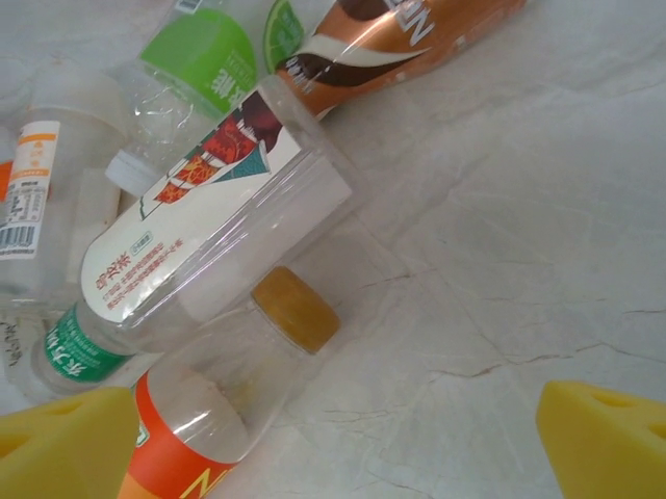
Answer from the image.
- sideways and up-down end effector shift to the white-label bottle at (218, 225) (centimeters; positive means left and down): +4.6, -0.9
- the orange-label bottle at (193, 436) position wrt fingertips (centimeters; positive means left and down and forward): +5.5, +6.4, +4.3
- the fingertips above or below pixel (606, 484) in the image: above
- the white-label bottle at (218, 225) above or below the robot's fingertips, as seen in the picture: above
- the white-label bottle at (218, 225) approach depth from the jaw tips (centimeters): 8.4
